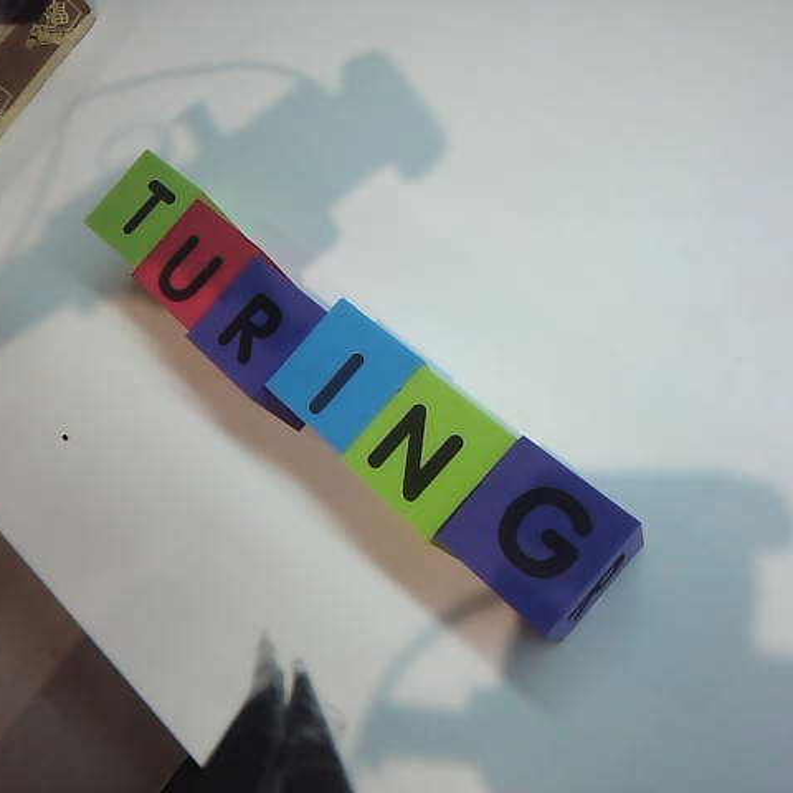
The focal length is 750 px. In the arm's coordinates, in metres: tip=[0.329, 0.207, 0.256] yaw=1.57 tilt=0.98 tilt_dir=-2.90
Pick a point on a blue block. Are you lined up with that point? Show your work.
Blue block: pixel (347, 370)
Where the gripper would land if it went straight down: (532, 701)
Gap right in the image: about -0.058 m
Gap up in the image: about 0.124 m
Image right, in the arm's axes = (cos(yaw), sin(yaw)) = (cos(1.57), sin(1.57)) = (0.001, 1.000)
Image up, in the arm's axes = (-sin(yaw), cos(yaw)) = (-1.000, 0.001)
Move = gap right * image right + gap up * image up = -0.058 * (0.001, 1.000) + 0.124 * (-1.000, 0.001) = (-0.124, -0.058) m
Target = tip + move = (0.329, 0.207) + (-0.124, -0.058) = (0.205, 0.149) m
Distance to move = sqrt((-0.124)^2 + (-0.058)^2) = 0.137 m
Lined up (within 0.02 m)? 0.137 >= 0.02, so no
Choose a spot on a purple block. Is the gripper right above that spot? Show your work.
Purple block: pixel (537, 532)
Where the gripper would land if it went straight down: (532, 701)
Gap right in the image: about 0.013 m
Gap up in the image: about 0.054 m
Image right, in the arm's axes = (cos(yaw), sin(yaw)) = (cos(1.57), sin(1.57)) = (0.001, 1.000)
Image up, in the arm's axes = (-sin(yaw), cos(yaw)) = (-1.000, 0.001)
Move = gap right * image right + gap up * image up = 0.013 * (0.001, 1.000) + 0.054 * (-1.000, 0.001) = (-0.054, 0.013) m
Target = tip + move = (0.329, 0.207) + (-0.054, 0.013) = (0.275, 0.220) m
Distance to move = sqrt((-0.054)^2 + 0.013^2) = 0.056 m
Lined up (within 0.02 m)? 0.056 >= 0.02, so no
